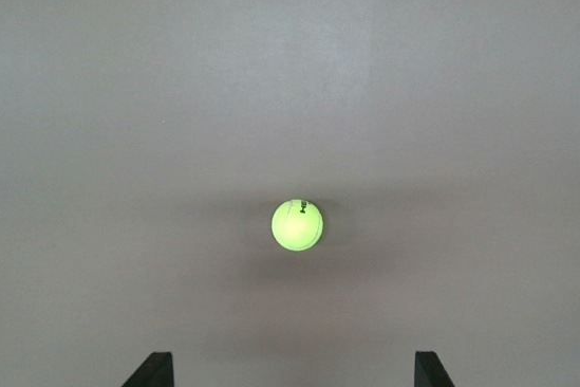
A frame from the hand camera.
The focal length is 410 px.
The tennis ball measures 6.2cm across.
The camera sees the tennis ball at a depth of 49.5cm.
